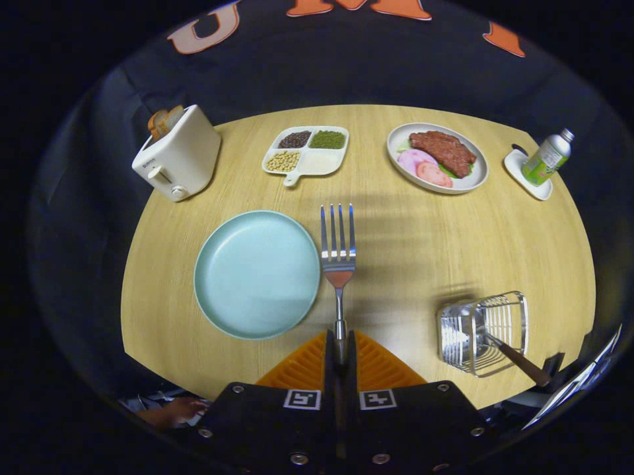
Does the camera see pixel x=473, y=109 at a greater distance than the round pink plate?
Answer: I can't spot any round pink plate.
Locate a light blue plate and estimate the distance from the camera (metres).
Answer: x=257, y=274, 0.31 meters
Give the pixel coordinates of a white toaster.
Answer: x=177, y=158
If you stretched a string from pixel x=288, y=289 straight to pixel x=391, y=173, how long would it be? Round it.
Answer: Approximately 0.28 meters.
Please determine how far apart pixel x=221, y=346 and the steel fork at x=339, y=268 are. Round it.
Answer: Approximately 0.28 meters.
